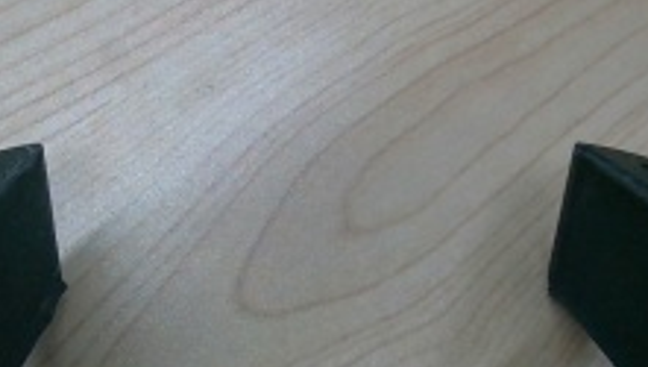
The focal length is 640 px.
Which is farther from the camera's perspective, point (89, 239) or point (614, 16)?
point (614, 16)

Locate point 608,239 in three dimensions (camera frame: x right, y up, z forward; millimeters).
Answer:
(37, -7, 87)

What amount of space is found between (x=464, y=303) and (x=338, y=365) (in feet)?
0.078

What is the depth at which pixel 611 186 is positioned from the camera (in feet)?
0.283

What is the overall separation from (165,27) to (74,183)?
3.6 cm

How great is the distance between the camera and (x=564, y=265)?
102 mm

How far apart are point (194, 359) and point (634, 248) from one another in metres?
0.064

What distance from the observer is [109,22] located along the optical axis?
0.122 meters

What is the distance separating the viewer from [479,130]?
122mm

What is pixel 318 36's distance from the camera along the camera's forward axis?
127mm

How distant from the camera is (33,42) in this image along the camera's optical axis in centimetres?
11.8

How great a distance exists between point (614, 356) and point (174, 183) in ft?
0.238

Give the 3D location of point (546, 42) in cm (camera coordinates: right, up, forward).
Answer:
(4.4, 2.8, 13.3)

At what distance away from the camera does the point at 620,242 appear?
8.5 centimetres

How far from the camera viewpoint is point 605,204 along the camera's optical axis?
3.43 inches

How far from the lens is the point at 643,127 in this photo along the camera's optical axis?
127mm

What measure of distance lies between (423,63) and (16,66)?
3.08 inches

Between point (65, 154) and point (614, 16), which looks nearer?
point (65, 154)

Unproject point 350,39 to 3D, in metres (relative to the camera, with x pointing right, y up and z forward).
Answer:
(0.005, 0.028, 0.127)

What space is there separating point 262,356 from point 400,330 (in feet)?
0.075
